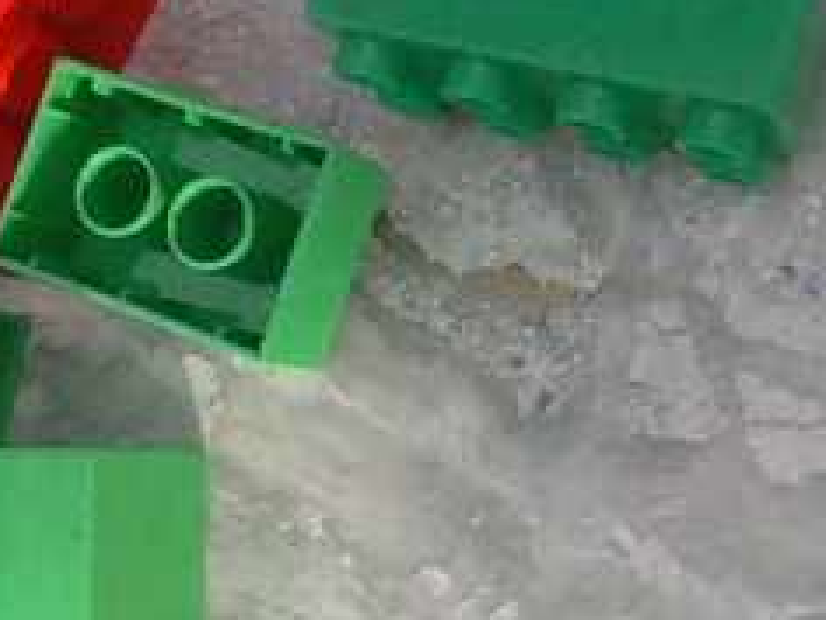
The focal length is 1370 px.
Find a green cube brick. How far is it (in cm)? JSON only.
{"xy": [47, 572], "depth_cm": 18.0}
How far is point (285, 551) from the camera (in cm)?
20.5
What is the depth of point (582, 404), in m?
0.195
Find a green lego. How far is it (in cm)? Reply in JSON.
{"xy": [218, 225], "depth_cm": 19.8}
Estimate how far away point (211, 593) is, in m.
0.207
